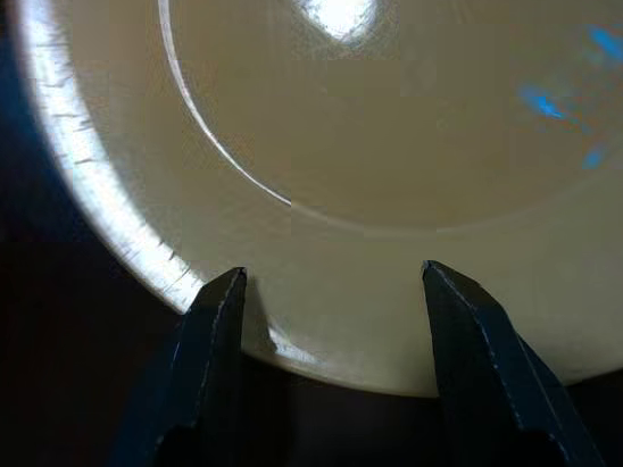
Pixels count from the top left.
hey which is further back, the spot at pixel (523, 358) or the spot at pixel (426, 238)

the spot at pixel (426, 238)

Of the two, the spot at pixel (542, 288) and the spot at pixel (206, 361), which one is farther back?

the spot at pixel (542, 288)

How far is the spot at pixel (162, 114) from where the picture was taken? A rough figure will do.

13 cm

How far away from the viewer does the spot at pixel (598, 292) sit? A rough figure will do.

11 cm

